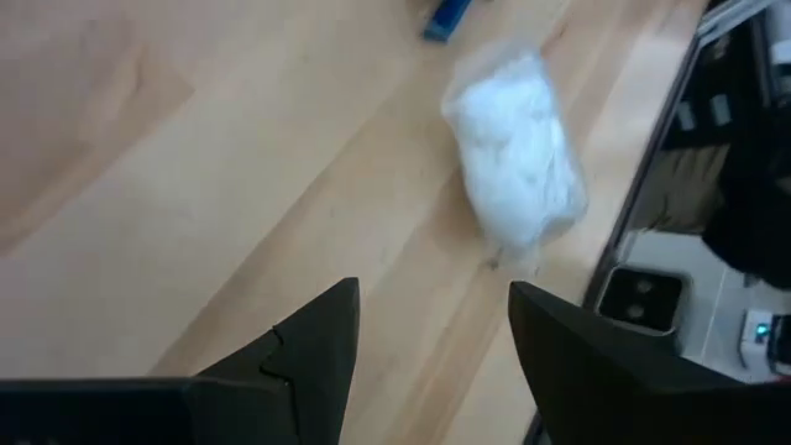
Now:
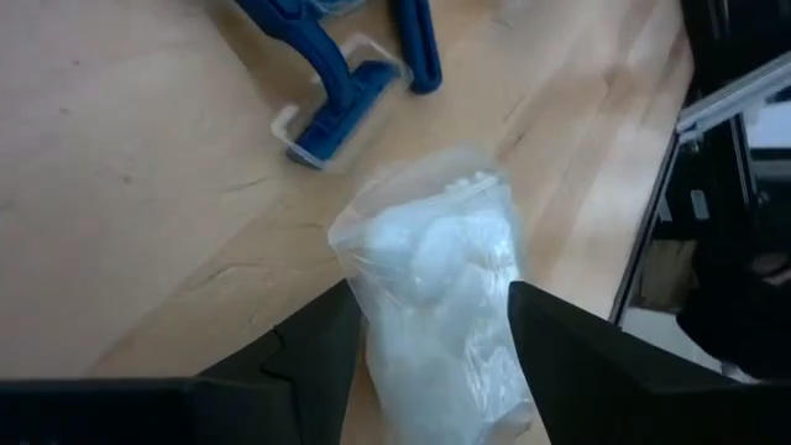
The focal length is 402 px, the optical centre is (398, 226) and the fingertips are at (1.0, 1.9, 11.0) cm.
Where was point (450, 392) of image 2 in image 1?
[520, 197]
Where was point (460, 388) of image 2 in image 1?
[526, 196]
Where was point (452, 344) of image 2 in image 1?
[518, 170]
